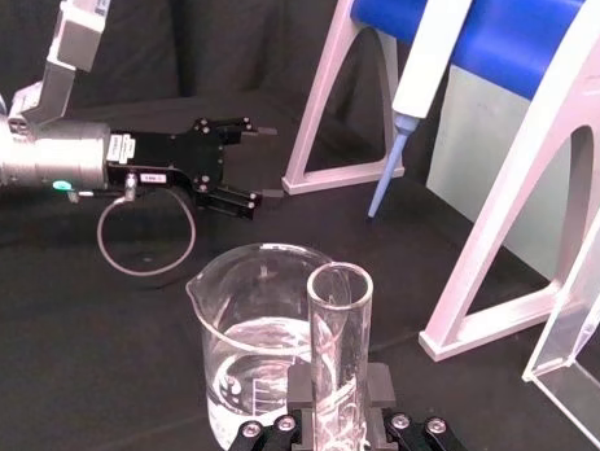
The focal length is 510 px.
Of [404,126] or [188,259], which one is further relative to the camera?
[188,259]

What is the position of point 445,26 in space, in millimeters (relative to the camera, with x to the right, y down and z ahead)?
(108, -147, 375)

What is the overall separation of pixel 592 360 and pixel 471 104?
608mm

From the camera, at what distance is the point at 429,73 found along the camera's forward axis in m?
0.393

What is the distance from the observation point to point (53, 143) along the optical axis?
0.401 metres

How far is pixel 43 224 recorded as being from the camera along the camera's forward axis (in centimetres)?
53.0

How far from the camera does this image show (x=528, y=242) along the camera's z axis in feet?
2.904

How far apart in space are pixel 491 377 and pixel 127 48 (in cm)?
67.5

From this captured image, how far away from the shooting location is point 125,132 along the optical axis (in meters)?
0.440

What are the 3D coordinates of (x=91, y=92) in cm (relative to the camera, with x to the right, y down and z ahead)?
(-32.5, -20.7, 79.1)

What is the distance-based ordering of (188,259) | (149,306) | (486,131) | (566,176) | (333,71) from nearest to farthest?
(149,306), (188,259), (333,71), (566,176), (486,131)

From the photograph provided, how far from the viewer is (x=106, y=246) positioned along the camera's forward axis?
0.504 metres

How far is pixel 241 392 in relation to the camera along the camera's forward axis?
285 millimetres

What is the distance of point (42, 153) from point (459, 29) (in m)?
0.336

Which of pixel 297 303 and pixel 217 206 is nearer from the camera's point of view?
pixel 297 303

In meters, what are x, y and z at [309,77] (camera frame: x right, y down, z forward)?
(0.016, -0.266, 0.913)

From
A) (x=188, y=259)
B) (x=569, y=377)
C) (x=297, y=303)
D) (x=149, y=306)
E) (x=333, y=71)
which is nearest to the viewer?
(x=297, y=303)

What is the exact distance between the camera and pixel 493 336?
0.432 metres

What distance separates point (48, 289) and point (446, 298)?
0.343m

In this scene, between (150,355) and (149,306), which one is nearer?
(150,355)

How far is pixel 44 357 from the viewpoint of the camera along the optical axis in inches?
15.42

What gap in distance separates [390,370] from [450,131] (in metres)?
0.691

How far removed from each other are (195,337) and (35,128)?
20.7 centimetres
